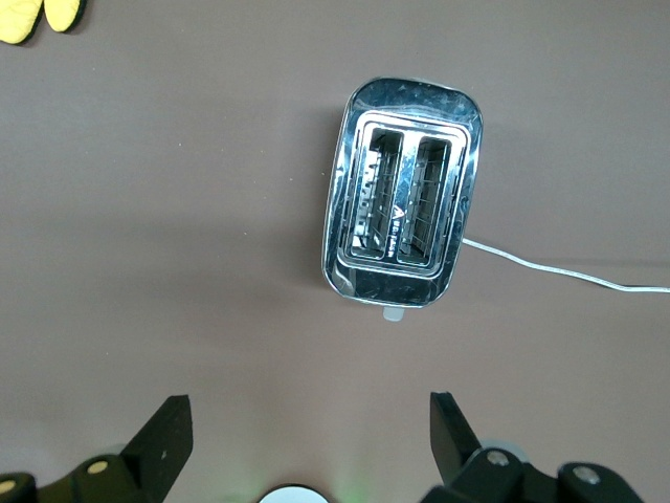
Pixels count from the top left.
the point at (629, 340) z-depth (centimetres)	66.7
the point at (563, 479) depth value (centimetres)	9.7
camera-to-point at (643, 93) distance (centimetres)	59.6
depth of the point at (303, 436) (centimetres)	69.3
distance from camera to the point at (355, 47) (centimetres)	58.1
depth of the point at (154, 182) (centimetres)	61.0
